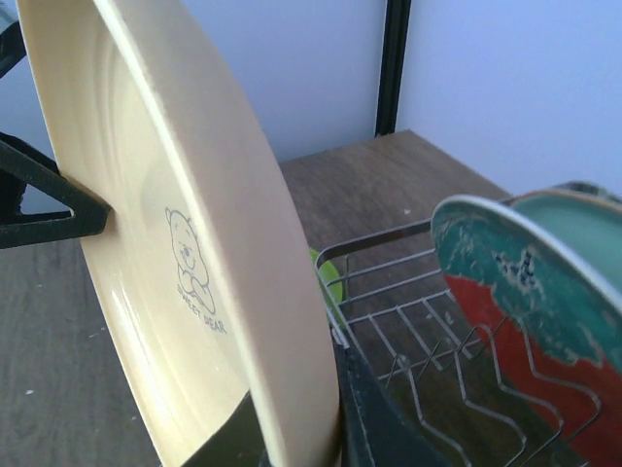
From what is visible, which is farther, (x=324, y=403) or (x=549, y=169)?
(x=549, y=169)

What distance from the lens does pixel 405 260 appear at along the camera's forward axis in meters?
0.461

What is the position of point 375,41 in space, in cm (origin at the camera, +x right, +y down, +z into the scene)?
(11.8, -34.0, 66.9)

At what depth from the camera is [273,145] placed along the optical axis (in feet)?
2.311

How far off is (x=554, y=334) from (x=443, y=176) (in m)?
0.399

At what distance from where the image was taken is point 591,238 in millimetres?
236

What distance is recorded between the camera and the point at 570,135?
0.457m

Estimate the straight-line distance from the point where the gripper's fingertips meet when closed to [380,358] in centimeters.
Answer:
28.7

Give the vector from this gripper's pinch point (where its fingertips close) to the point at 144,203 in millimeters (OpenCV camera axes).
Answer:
(-71, -47, 64)

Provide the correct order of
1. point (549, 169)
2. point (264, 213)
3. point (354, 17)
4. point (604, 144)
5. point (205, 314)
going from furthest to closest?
1. point (354, 17)
2. point (549, 169)
3. point (604, 144)
4. point (205, 314)
5. point (264, 213)

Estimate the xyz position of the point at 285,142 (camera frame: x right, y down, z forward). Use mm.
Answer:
(-45, -170, 710)

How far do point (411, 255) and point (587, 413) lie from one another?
0.247 m

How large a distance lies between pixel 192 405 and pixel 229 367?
0.136 ft

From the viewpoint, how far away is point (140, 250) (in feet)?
0.565

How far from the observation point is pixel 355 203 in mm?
554

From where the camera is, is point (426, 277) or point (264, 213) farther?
point (426, 277)

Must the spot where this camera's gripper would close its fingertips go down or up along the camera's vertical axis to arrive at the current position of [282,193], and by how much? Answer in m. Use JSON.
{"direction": "up", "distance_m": 0.042}

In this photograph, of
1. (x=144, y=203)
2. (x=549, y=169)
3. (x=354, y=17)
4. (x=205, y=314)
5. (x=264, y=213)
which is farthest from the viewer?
(x=354, y=17)

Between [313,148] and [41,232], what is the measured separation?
0.604m

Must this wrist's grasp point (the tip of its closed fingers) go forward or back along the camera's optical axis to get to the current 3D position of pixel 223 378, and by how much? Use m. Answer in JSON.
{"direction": "forward", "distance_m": 0.038}

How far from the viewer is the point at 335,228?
1.677 ft

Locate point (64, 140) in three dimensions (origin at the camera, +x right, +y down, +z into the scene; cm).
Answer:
(-11.3, -4.3, 17.3)

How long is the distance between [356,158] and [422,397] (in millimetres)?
423

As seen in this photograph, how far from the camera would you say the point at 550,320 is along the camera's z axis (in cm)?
23.5

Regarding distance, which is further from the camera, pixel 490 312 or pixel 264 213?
pixel 490 312

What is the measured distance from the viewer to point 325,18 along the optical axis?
0.608 metres

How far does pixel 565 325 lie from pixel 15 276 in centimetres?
55.8
